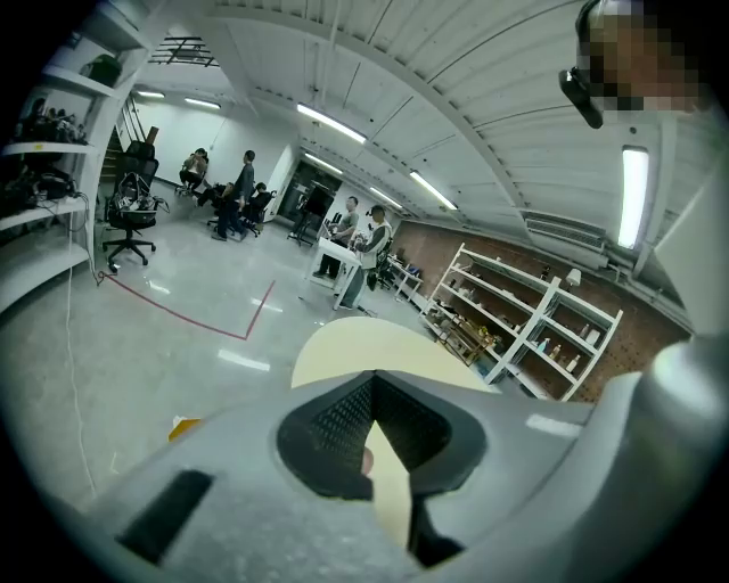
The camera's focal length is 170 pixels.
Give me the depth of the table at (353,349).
2.0 ft.
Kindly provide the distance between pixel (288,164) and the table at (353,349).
19.7 ft.
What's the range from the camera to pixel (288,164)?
14.1 ft.
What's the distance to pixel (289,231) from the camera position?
18.8 ft.
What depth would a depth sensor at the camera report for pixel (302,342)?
5.0 ft.
